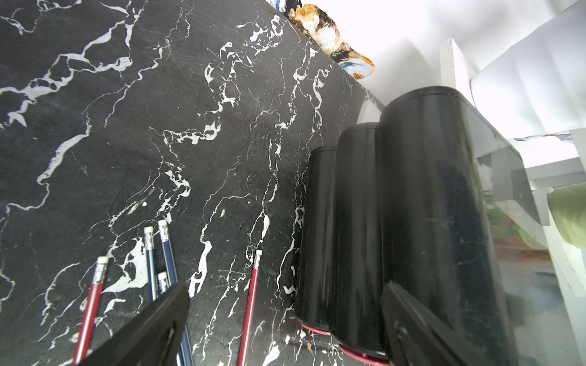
Who's closer to the camera, the point at (x=362, y=260) or the point at (x=231, y=219)?
the point at (x=362, y=260)
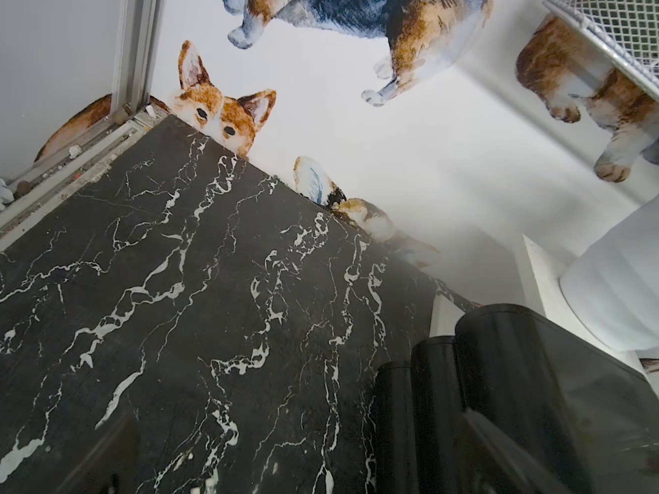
Who's closer to the camera, the point at (x=407, y=216) or the point at (x=232, y=477)?
the point at (x=232, y=477)
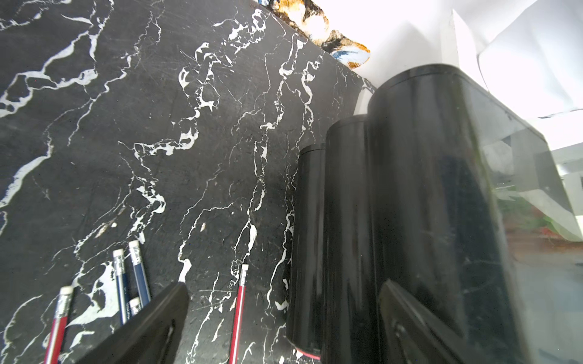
Who's closer to the camera, the point at (x=203, y=278) or the point at (x=403, y=318)?
the point at (x=403, y=318)
